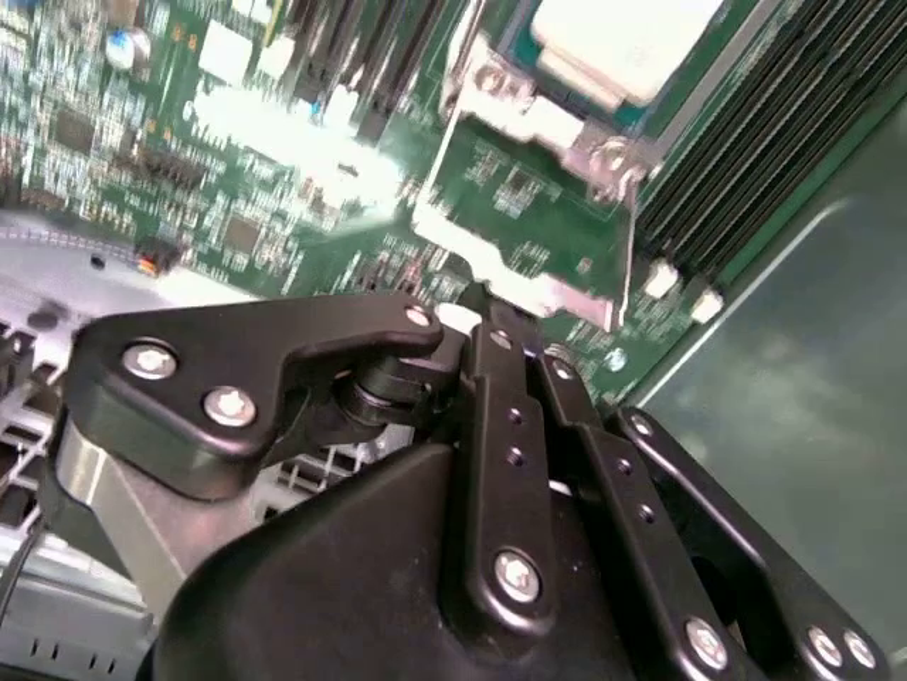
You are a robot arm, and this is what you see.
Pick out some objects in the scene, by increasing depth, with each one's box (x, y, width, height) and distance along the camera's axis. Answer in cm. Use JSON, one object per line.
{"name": "black memory slot", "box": [295, 0, 71, 102], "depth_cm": 15.4}
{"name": "white processor cover", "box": [531, 0, 192, 109], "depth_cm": 15.6}
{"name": "black memory slot", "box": [340, 0, 65, 94], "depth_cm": 16.2}
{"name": "black memory slot", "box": [357, 0, 88, 142], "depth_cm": 16.6}
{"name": "black memory slot", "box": [710, 37, 197, 237], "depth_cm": 16.9}
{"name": "black memory slot", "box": [672, 4, 209, 257], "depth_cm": 17.0}
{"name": "black memory slot", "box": [680, 4, 224, 267], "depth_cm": 17.3}
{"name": "green circuit board", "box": [0, 0, 757, 400], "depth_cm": 17.9}
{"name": "silver metal chassis", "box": [0, 240, 302, 441], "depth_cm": 17.9}
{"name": "black memory slot", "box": [639, 0, 196, 243], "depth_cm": 17.9}
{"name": "silver metal chassis", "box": [631, 102, 276, 576], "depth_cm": 18.8}

